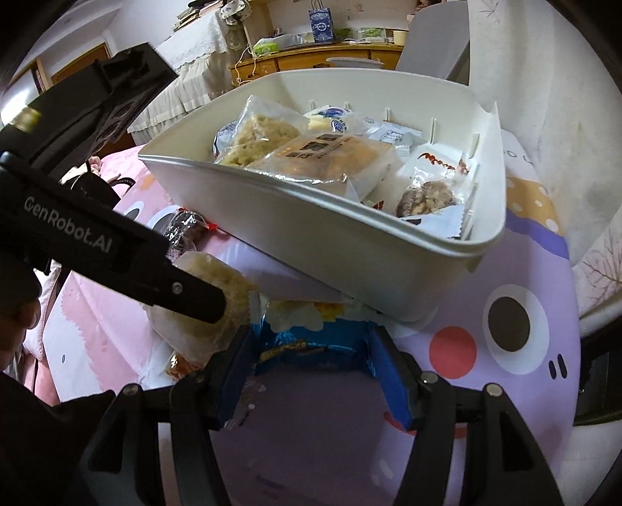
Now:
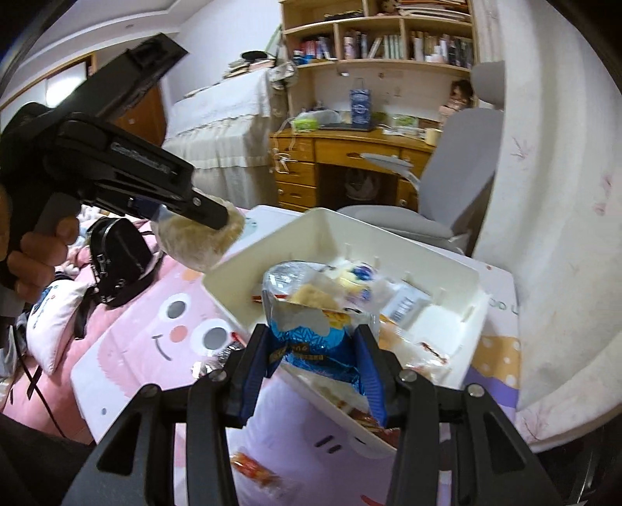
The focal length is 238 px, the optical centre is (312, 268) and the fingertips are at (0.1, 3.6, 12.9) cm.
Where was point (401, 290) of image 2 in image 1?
[384, 127]
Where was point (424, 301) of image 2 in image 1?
[415, 138]
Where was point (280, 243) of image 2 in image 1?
[232, 108]
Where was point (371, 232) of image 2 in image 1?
[338, 77]
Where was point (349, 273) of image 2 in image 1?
[315, 115]
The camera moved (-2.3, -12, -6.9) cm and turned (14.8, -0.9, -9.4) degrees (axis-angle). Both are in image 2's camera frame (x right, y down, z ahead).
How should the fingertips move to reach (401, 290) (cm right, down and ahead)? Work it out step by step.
In image 1: (384, 127)
Lens distortion: too large to triangulate
Estimated depth: about 34.4 cm
Right of the camera: about 13.7 cm
Down from the camera: about 3.3 cm
Offset = (right, down, depth) - fingertips = (13.7, 3.3, 34.4) - (0.1, 3.6, 12.9) = (13.6, -0.3, 21.5) cm
Between the fingers? no
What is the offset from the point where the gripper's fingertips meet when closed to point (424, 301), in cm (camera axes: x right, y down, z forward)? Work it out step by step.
In image 1: (415, 138)
Lens distortion: too large to triangulate
Estimated depth: about 33.2 cm
Right of the camera: about 17.1 cm
Down from the camera: about 5.1 cm
Offset = (right, down, depth) - fingertips = (17.1, 5.1, 33.2) - (0.1, 3.6, 12.9) = (17.0, 1.5, 20.3) cm
Between the fingers? no
